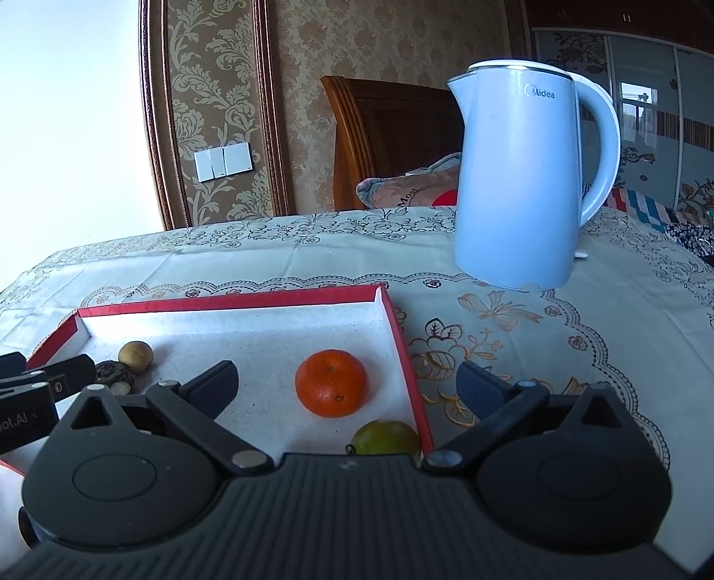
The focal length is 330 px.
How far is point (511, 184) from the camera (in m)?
0.286
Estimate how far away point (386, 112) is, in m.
1.207
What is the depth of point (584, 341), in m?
0.224
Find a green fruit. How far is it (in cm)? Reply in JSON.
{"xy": [380, 437], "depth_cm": 14.5}
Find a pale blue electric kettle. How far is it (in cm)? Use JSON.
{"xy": [521, 206], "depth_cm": 28.8}
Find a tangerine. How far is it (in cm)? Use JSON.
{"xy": [330, 379], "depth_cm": 18.4}
